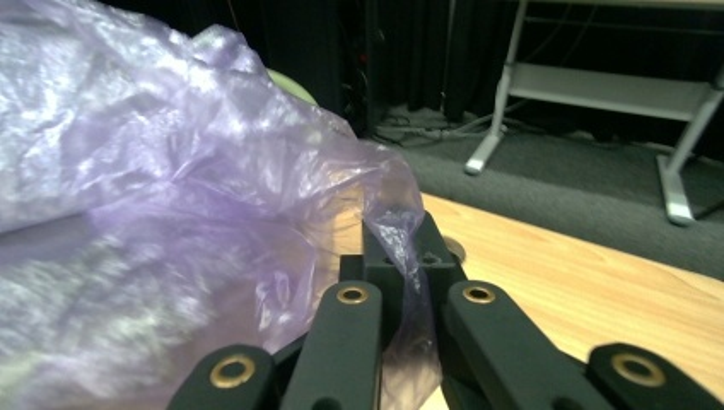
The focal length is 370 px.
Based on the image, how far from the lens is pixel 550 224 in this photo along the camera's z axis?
1.388 meters

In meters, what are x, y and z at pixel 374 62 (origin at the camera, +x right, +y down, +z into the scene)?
(0.056, -0.589, 1.530)

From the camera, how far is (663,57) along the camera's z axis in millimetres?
1501

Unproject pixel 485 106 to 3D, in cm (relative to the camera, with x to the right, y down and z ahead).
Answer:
(67.5, -53.2, 200.7)

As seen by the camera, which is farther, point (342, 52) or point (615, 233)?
point (342, 52)

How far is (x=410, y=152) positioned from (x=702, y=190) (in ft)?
3.976

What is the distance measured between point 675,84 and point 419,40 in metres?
1.148

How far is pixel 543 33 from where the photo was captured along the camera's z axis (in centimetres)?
165.3

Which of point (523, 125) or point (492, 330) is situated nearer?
point (492, 330)

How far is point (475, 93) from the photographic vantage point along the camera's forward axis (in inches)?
78.83

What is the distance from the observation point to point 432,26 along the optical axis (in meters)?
1.924

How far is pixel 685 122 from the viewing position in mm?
1650

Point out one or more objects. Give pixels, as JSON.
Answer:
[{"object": "bag", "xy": [169, 212]}]

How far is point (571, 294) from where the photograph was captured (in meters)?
0.319

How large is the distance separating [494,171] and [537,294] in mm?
1449

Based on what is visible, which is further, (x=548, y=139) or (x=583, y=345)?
(x=548, y=139)

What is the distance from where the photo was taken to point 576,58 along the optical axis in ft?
5.426

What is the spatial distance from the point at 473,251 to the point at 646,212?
146.3 centimetres
